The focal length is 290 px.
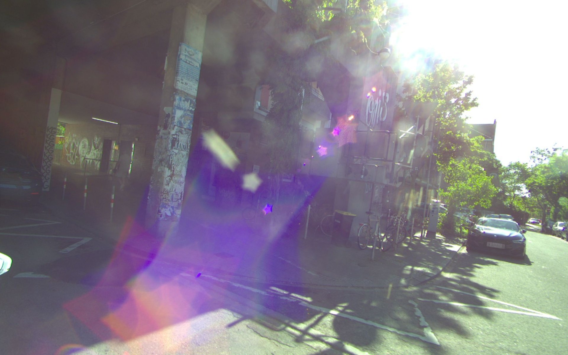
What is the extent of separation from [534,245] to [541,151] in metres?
53.6

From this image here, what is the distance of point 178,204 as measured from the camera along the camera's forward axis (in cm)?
612

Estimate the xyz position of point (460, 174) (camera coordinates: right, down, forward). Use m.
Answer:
(17.57, -1.00, 29.28)

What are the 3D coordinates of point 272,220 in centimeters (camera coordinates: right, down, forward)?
(-35, 91, 793)

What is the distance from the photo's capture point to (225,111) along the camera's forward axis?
12010 millimetres

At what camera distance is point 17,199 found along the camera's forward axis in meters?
7.15

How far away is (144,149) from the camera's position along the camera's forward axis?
16.3 meters

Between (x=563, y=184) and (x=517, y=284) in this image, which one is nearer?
(x=517, y=284)

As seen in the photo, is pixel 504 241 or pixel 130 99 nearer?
pixel 504 241

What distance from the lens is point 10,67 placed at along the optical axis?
13.5 meters

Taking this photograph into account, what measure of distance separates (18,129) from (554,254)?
24.7 metres

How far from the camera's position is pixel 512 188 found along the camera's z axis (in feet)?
150

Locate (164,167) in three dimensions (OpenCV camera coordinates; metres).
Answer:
(-2.41, -0.35, 5.82)

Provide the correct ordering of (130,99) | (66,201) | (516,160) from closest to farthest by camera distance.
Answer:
(66,201)
(130,99)
(516,160)

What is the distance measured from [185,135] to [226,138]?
6619 millimetres

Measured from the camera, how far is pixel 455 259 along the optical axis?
30.9 feet

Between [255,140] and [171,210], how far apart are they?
6578 millimetres

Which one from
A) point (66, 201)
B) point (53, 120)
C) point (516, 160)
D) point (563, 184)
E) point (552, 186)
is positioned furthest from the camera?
point (516, 160)

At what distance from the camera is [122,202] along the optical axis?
9.92m

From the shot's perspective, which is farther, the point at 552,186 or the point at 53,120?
the point at 552,186

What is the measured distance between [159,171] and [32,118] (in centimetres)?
907

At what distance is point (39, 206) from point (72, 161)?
16884 millimetres

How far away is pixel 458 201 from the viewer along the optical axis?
53.3 ft
